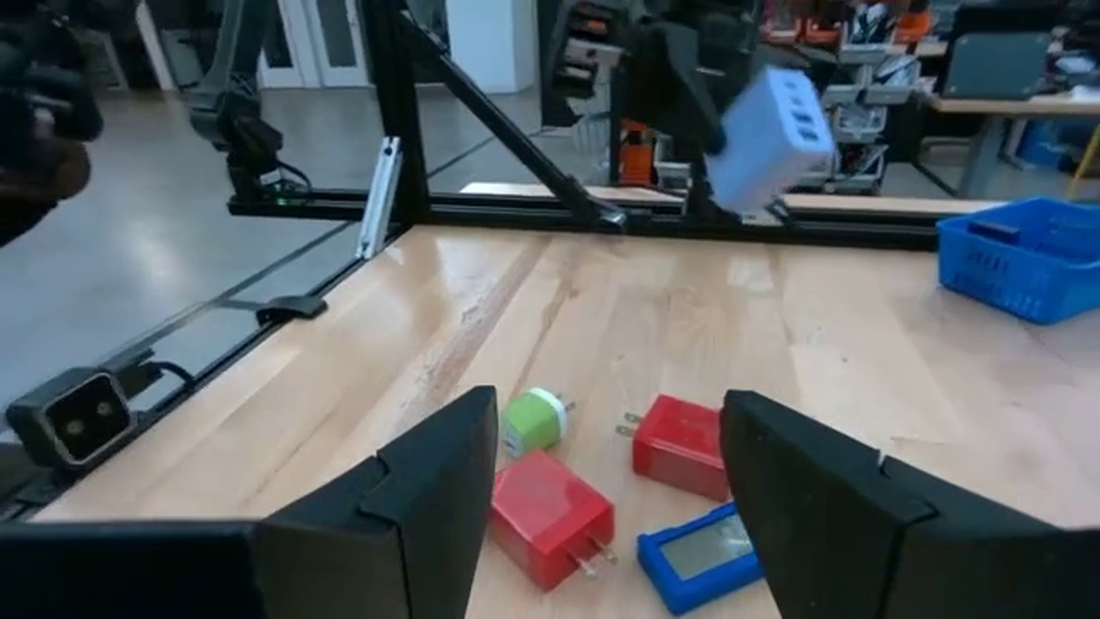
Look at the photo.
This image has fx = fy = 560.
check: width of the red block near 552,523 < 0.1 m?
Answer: Yes
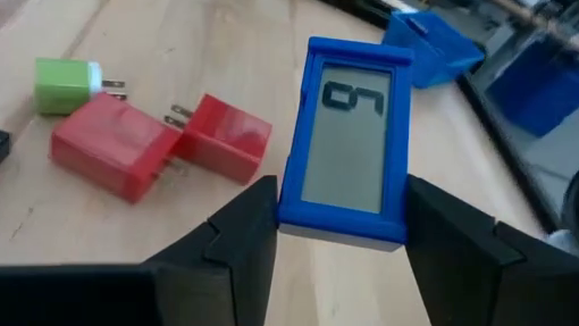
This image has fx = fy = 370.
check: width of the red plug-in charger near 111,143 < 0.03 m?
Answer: No
